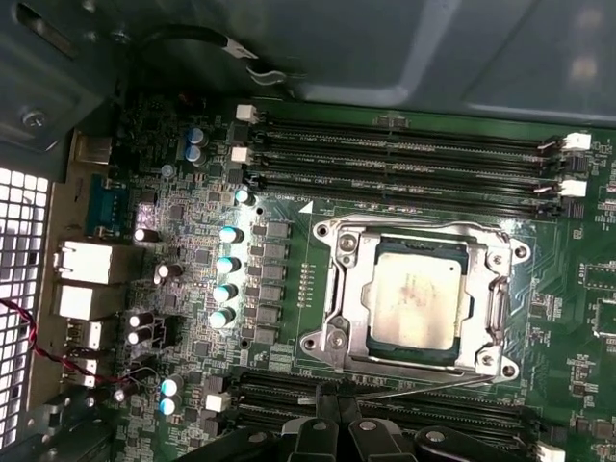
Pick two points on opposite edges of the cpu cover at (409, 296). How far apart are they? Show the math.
Real size ≈ 8.3 cm
Edge pixels: (326, 288), (506, 307)
Size in pixels = √((506 − 326)² + (307 − 288)²) = 181 px
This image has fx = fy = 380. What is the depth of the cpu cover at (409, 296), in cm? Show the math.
Depth = focal length × real size / size in pixels = 380 × 8.3 / 181 = 17.4 cm
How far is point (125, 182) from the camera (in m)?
0.196
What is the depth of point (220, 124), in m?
0.194
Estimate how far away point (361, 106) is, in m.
0.191
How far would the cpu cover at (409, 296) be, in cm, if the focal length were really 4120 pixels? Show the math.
Depth = focal length × real size / size in pixels = 4120 × 8.3 / 181 = 188.9 cm
